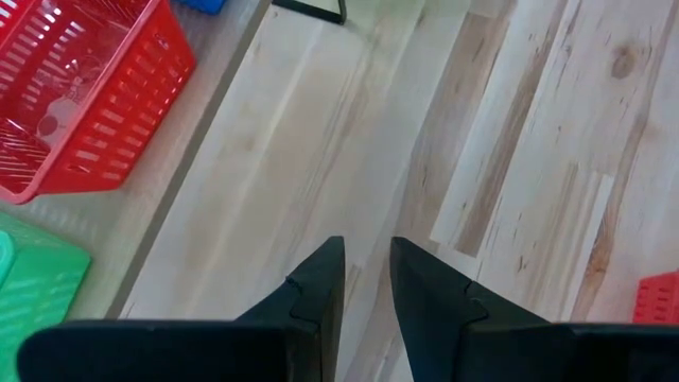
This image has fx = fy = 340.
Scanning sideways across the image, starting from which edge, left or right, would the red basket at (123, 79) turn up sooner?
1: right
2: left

2

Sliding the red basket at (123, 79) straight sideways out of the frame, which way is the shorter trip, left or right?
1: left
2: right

1

